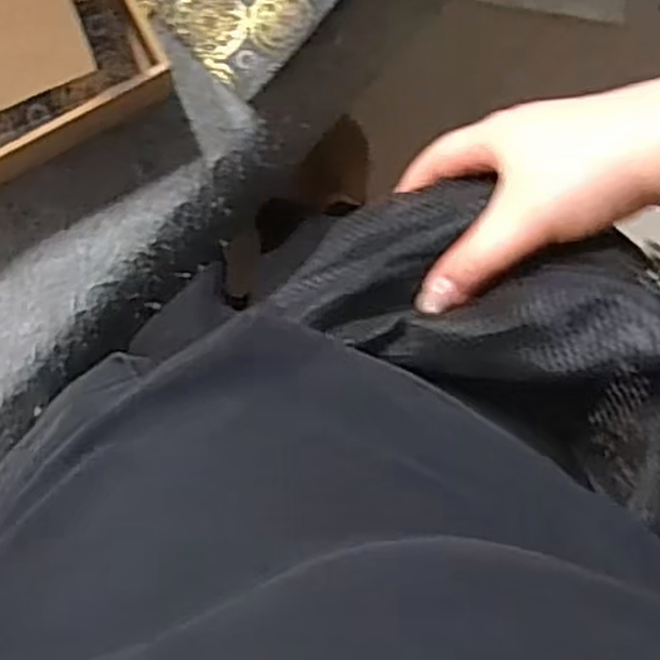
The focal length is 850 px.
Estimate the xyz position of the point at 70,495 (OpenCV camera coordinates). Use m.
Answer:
(-0.091, 0.058, 0.300)

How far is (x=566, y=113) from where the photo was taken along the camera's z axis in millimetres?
380

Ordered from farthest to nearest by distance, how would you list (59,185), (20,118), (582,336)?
(59,185) > (20,118) > (582,336)

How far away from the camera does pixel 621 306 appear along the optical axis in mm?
387

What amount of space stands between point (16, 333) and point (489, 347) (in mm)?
465

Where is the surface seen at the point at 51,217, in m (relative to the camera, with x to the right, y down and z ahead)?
(-0.241, -0.097, 0.711)

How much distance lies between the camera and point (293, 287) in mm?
423

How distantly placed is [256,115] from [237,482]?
19.18 inches

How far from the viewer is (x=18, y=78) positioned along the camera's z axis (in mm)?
634

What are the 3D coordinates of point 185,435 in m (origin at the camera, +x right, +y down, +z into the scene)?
(-0.054, 0.038, 0.317)

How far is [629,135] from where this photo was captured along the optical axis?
355mm

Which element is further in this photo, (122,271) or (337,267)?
(122,271)

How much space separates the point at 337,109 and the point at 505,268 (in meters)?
0.451

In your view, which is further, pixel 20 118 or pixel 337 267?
pixel 20 118

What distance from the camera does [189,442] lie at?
0.313 m

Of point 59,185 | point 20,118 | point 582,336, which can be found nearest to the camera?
point 582,336

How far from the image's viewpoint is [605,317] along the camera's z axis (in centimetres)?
38.9

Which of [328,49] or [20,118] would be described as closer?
[20,118]

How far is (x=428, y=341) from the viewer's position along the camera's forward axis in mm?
410

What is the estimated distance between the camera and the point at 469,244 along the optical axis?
1.327 feet

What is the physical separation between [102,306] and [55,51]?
22.3 cm

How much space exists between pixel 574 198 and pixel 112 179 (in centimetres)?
45.6

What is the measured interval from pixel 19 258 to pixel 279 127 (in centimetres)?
26.0
